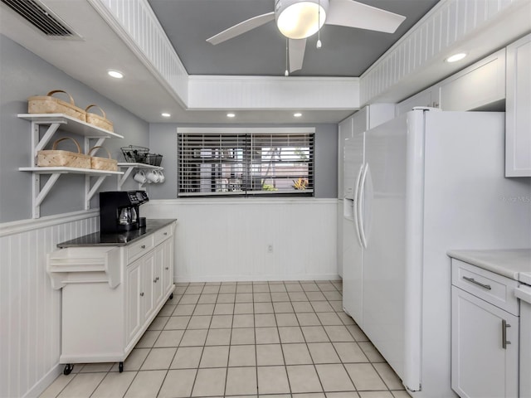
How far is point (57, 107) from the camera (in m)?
1.624
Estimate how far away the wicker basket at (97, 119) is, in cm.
201.6
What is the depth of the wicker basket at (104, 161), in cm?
205.9
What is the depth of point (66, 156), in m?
1.668
